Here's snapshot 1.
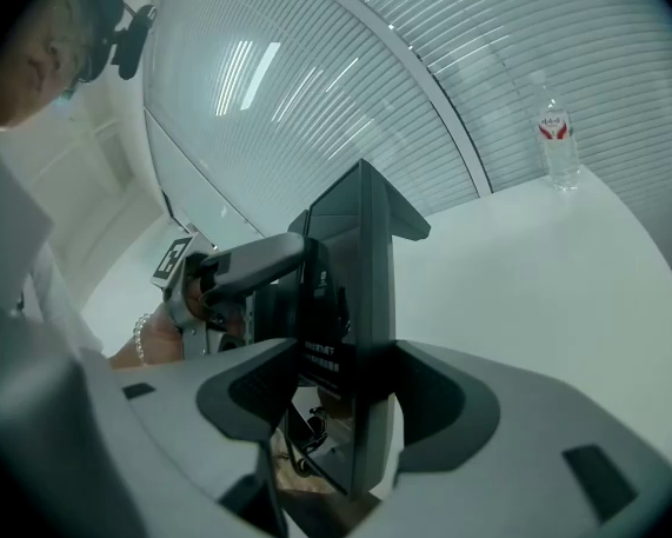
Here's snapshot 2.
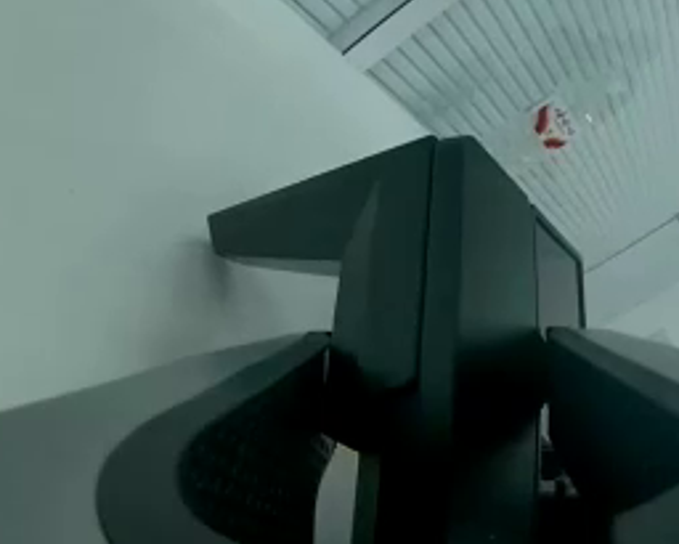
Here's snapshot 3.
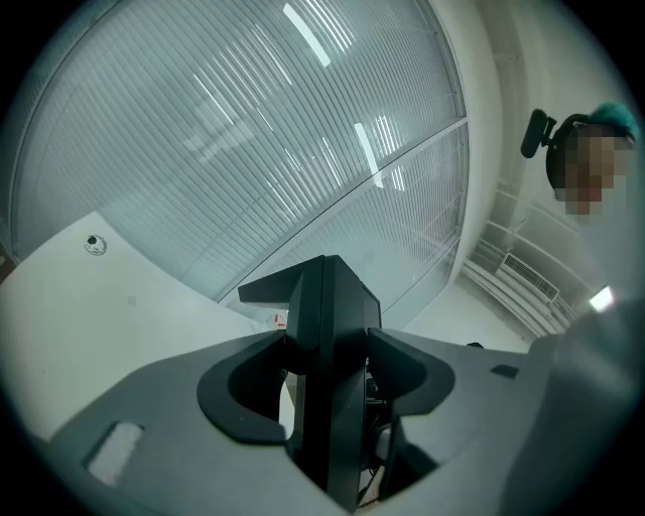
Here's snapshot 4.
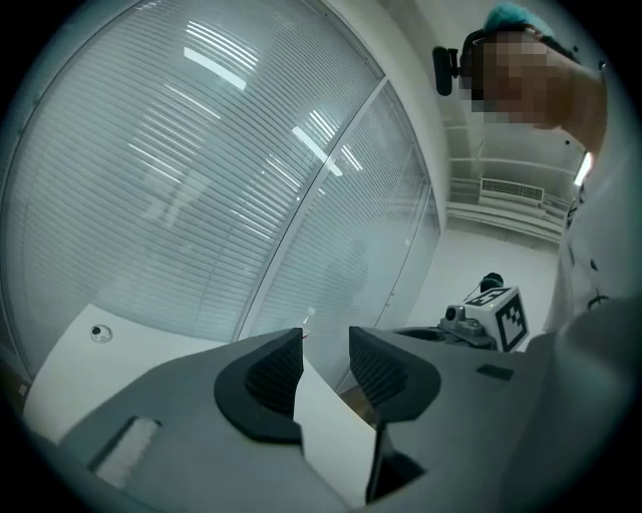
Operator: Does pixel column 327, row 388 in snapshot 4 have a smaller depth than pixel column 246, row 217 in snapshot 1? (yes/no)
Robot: Yes
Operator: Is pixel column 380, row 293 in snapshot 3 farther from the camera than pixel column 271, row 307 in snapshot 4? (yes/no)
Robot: Yes
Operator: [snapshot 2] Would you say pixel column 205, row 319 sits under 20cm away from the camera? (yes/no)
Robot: Yes
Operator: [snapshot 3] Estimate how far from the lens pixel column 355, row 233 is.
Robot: 66.6cm
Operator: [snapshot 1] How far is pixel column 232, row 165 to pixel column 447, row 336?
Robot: 106.9cm
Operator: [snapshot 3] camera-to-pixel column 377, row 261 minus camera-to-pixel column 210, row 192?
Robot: 48.5cm
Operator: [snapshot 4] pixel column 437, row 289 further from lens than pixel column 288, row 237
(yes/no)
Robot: Yes
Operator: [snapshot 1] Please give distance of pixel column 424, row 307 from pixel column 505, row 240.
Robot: 21.2cm
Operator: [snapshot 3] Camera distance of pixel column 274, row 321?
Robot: 55.4cm
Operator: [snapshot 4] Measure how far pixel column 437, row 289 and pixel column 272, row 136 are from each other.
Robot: 251.9cm
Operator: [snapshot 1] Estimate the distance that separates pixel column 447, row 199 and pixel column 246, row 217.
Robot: 109.9cm
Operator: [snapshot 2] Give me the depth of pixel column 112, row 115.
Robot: 15.4cm
